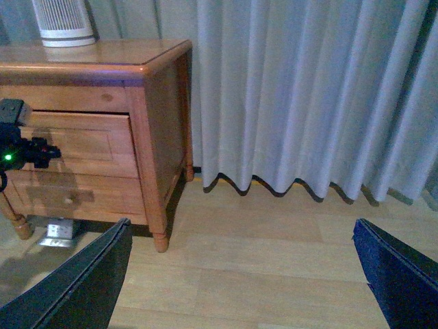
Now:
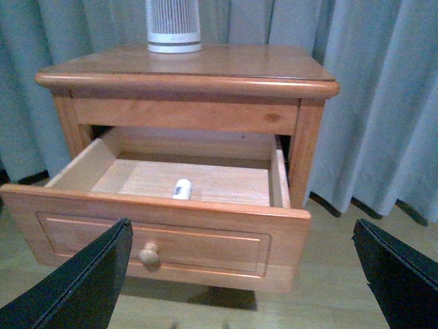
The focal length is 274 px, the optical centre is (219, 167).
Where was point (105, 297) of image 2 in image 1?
on the gripper
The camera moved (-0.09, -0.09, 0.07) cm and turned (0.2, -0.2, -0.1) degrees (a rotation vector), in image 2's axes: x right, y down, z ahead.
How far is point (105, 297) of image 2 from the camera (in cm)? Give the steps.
Same point in image 1: it moves with the camera, so can't triangulate
Estimated depth ~ 8.2 cm
